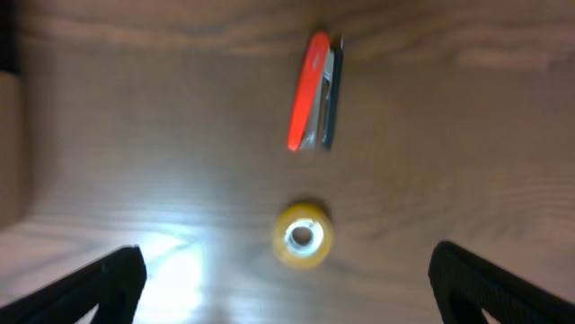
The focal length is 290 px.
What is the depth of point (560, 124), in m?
0.301
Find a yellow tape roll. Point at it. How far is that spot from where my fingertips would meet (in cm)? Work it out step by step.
Where the fingertips would meet: at (284, 267), depth ≈ 9.5 cm
Yellow tape roll: at (302, 255), depth ≈ 28.1 cm
Forward = object depth - fingertip depth = 28.1 - 9.5 = 18.6 cm
Right of the fingertips ≈ 1.7 cm
Down from the fingertips ≈ 5.6 cm
Distance = √(forward² + right² + down²) = √(18.6² + 1.7² + 5.6²) = 19.5 cm
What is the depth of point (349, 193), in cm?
29.1
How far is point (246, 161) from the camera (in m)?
0.278
